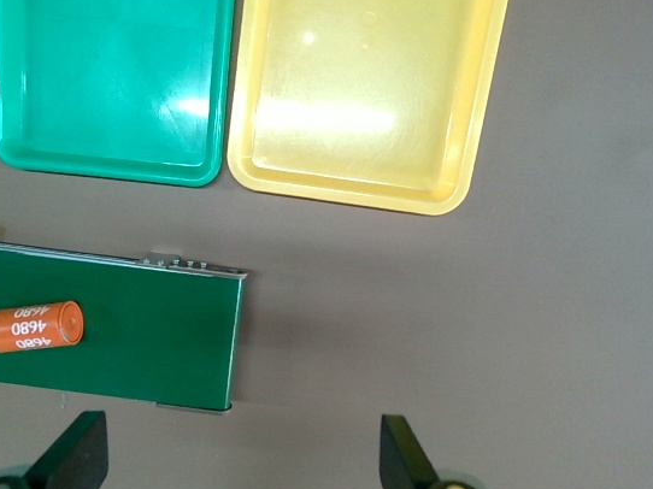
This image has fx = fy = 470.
The gripper lines up with the orange cylinder by moving to the left.
The displacement taking the green tray at x=162, y=320 to the orange cylinder at x=33, y=327, expressed in the camera's left/right, up/down and forward/back, is 12.2 cm left, 0.2 cm down and 3.0 cm back.
